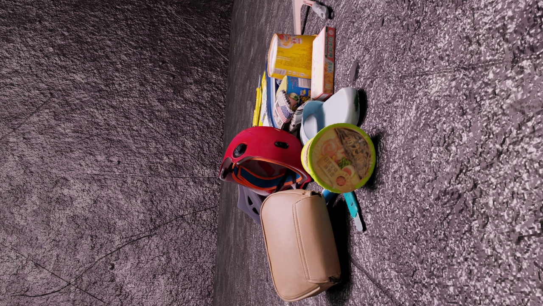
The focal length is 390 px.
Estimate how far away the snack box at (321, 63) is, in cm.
88.2
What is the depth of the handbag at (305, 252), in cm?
74.0
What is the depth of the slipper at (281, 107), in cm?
107.2
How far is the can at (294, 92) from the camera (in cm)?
96.4
